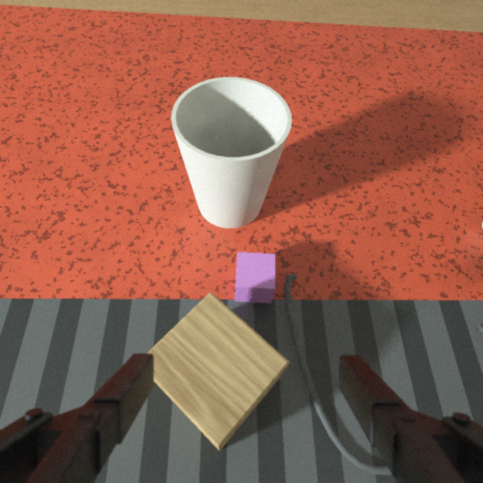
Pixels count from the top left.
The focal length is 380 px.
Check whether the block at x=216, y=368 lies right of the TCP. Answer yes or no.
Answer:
no
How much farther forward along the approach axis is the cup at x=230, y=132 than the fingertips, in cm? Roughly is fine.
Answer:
17 cm
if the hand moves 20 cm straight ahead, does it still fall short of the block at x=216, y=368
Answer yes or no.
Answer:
no
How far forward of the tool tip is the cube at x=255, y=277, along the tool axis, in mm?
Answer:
123 mm
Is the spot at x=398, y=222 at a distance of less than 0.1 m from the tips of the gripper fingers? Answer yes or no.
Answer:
no
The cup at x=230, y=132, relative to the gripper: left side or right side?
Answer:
left
